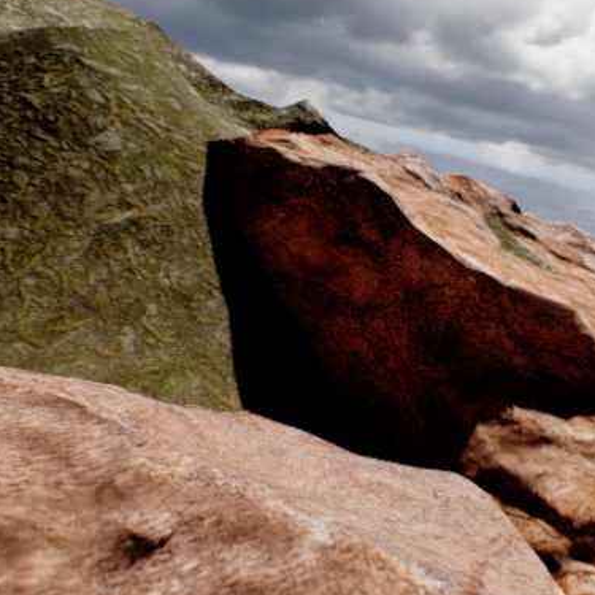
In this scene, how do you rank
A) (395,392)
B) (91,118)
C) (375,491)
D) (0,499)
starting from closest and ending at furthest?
(0,499) → (375,491) → (395,392) → (91,118)

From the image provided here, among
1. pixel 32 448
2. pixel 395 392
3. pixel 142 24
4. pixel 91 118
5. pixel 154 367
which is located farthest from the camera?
pixel 142 24

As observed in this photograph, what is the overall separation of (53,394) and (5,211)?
9.46 meters

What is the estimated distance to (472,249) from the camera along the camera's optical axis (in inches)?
987

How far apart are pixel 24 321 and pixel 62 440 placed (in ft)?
22.0

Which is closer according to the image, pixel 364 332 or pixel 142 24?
pixel 364 332

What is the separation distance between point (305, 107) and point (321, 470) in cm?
3944

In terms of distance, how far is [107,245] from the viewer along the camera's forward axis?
2263cm

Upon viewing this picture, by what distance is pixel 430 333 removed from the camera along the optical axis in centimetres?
2297

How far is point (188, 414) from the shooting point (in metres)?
19.2

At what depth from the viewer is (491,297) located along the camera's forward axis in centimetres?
2259

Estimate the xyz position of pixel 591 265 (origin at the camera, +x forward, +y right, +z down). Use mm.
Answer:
(37743, 23238, -2521)

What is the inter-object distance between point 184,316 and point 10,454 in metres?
9.56

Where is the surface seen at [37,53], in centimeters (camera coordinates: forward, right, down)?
(2743, -1328, -1271)

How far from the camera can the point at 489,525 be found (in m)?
17.1

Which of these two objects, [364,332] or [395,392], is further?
[364,332]

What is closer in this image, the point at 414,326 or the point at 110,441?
the point at 110,441

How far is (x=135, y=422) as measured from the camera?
53.5ft

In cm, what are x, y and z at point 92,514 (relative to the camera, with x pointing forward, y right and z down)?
(1287, -478, 515)

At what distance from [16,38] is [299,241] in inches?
738

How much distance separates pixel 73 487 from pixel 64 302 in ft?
29.4

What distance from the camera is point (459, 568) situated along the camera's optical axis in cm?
1282

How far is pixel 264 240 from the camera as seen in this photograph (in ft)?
86.3
